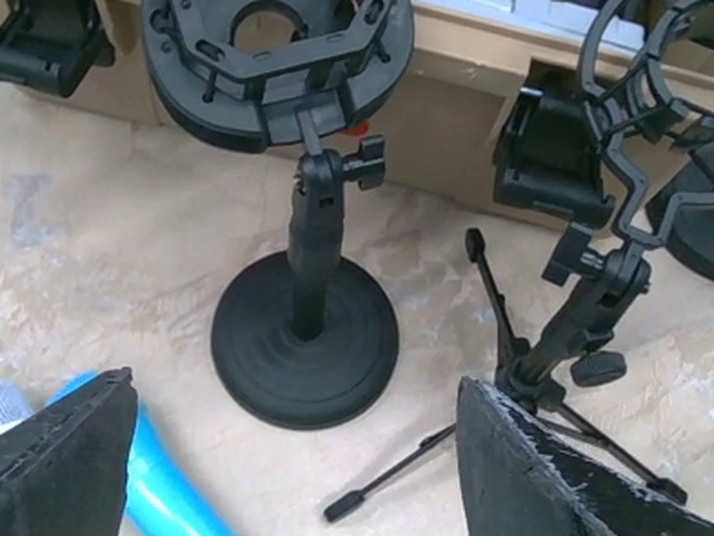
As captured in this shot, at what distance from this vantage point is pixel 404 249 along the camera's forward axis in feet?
1.633

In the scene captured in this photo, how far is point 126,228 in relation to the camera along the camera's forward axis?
48.5cm

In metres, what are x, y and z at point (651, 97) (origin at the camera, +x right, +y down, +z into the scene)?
(0.111, -0.064, 0.296)

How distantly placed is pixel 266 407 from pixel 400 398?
0.079 m

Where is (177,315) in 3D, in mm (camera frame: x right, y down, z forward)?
(-108, 28, 463)

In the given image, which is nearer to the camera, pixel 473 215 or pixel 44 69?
pixel 44 69

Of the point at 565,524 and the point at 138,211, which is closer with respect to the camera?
the point at 565,524

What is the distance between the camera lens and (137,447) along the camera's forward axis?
0.393m

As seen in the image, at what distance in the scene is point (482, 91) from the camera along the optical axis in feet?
1.266

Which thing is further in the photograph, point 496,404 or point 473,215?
point 473,215

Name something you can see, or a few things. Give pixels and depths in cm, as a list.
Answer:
- empty shock mount (275, 22): 36.1 cm

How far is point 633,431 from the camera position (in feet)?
1.516

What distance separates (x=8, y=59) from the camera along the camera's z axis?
347mm

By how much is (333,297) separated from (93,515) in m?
0.342

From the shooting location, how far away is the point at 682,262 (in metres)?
0.515

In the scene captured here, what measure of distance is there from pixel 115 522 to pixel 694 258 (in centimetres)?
45.8

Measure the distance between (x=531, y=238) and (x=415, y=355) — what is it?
0.114 m

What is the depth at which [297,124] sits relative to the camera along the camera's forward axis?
0.988 feet
